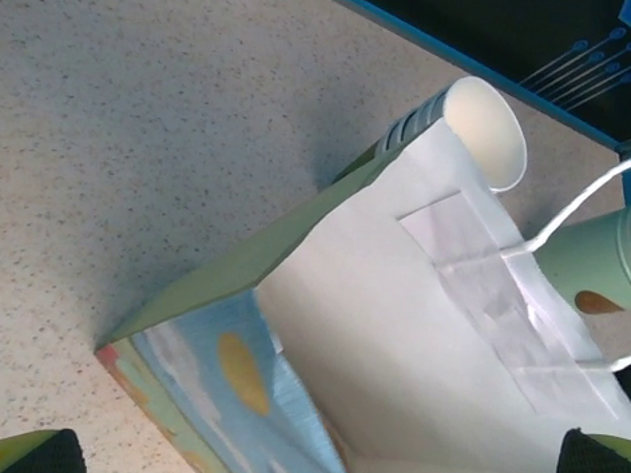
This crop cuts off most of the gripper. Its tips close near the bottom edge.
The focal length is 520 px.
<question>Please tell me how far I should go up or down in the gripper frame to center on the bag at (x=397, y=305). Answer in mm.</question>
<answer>Down: 81 mm.</answer>
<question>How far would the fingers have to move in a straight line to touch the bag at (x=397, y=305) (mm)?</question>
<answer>208 mm.</answer>
